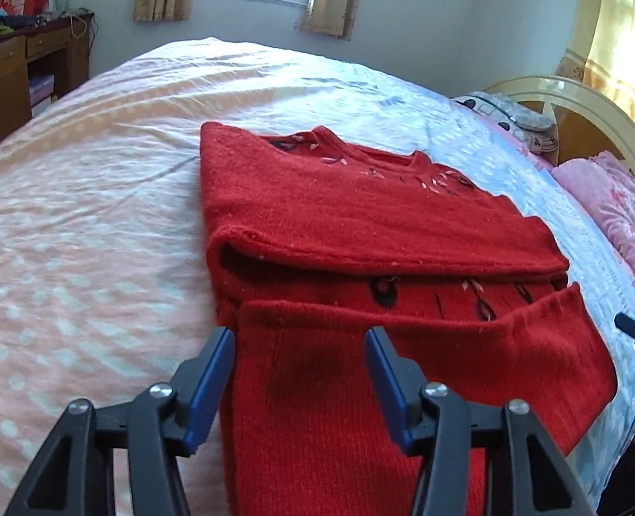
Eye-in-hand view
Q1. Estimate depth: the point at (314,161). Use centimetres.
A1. 26.1 cm

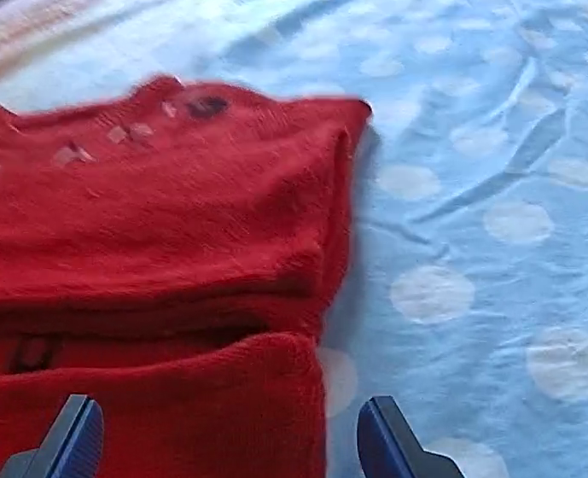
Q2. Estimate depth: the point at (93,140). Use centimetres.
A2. 30.1 cm

